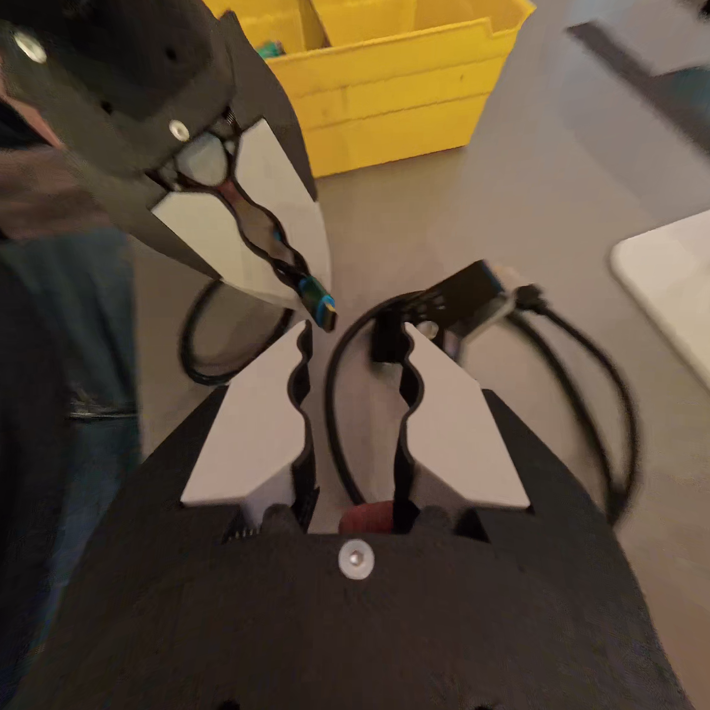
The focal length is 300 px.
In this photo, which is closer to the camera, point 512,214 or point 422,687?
point 422,687

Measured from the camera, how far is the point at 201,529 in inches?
2.24

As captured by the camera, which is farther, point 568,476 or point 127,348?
point 127,348

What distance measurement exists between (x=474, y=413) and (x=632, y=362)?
235 mm

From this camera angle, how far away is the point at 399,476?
0.253ft

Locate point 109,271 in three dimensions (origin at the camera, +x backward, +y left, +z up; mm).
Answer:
(-288, 238, 80)

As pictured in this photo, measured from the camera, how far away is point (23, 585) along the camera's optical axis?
185 mm

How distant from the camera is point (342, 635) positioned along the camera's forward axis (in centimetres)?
4.2

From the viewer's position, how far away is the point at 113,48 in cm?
10.4

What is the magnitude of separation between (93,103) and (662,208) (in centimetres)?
43.2

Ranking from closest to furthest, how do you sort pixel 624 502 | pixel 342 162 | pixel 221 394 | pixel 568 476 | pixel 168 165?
pixel 568 476, pixel 221 394, pixel 168 165, pixel 624 502, pixel 342 162

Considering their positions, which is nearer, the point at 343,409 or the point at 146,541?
the point at 146,541

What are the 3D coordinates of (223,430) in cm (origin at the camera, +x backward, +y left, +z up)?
(-7.8, 3.4, -2.0)

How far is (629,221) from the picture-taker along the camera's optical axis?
0.281m

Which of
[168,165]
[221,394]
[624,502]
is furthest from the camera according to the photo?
[624,502]

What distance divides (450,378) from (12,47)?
0.583 feet

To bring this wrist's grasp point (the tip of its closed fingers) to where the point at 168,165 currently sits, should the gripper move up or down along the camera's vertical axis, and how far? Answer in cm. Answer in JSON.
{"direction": "up", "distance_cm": 6.6}

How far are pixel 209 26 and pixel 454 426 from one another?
0.165 metres

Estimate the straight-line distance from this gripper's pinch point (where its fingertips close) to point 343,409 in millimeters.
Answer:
88

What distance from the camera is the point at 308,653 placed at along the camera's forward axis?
0.132ft

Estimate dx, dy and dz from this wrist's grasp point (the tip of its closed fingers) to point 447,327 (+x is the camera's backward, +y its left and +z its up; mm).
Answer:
(-30, -56, 2)

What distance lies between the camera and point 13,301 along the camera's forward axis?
0.785 ft

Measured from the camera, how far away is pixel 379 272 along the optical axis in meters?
0.264

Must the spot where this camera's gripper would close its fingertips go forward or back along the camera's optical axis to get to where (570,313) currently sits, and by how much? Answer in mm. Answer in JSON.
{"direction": "forward", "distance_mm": 95}

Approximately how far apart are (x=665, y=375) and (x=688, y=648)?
16.9cm

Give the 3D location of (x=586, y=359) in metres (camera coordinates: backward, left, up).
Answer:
(-0.233, -0.181, -0.004)

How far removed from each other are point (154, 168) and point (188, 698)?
0.163 meters
